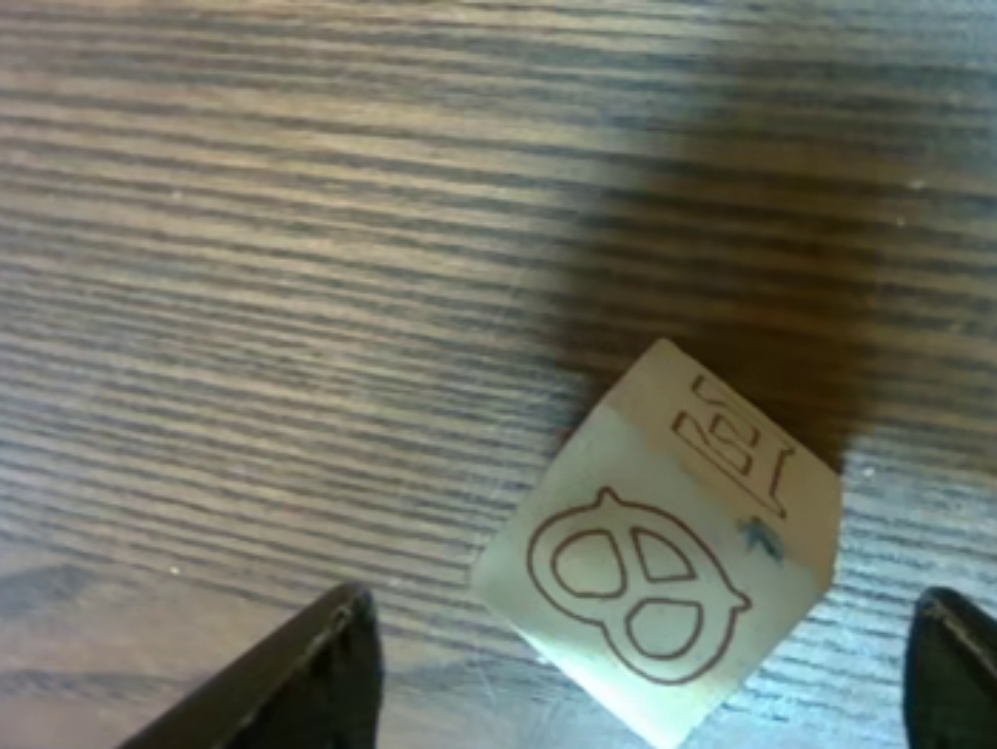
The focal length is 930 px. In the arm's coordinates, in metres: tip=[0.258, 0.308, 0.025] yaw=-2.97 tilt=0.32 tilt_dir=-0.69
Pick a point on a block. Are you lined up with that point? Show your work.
Block: at (656, 568)
Where the gripper would land: (636, 637)
Offset right in the image ~ 0.001 m
Offset up in the image ~ 0.007 m
Image right, in the arm's axes = (cos(yaw), sin(yaw)) = (cos(-2.97), sin(-2.97)) = (-0.985, -0.171)
Image up, in the arm's axes = (-sin(yaw), cos(yaw)) = (0.171, -0.985)
Move = offset right * image right + offset up * image up = 0.001 * (-0.985, -0.171) + 0.007 * (0.171, -0.985) = (0.000, -0.007) m
Goal = tip + move = (0.258, 0.308) + (0.000, -0.007) = (0.258, 0.301) m
Distance to move = sqrt(0.000**2 + (-0.007)**2) = 0.007 m
Lined up (within 0.02 m)? 0.007 < 0.02, so yes
